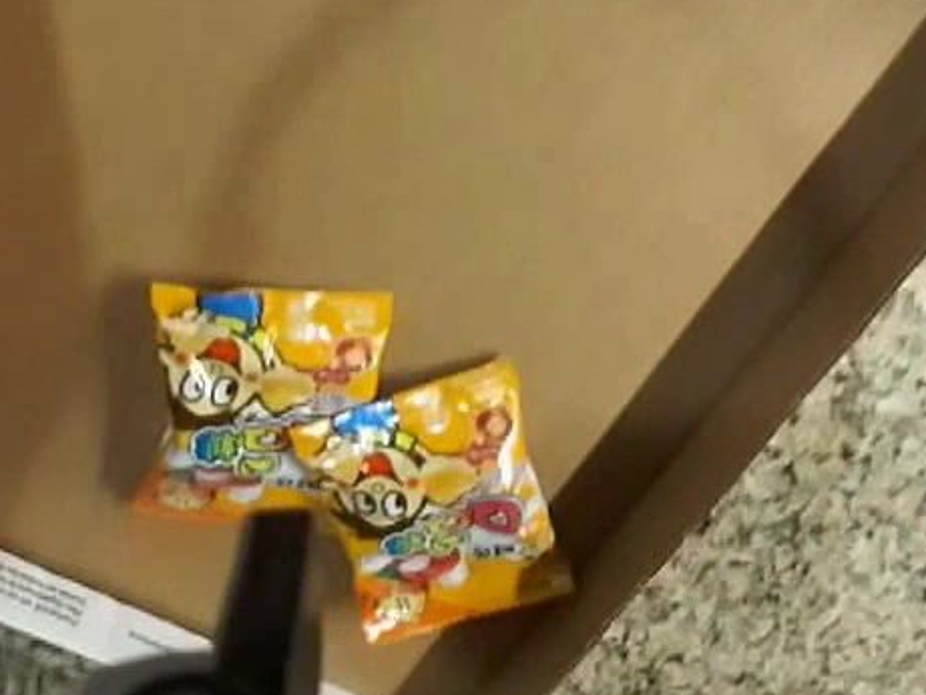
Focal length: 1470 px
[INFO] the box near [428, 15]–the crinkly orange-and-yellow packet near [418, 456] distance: 17.5 centimetres
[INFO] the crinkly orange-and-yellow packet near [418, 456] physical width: 8.4 centimetres
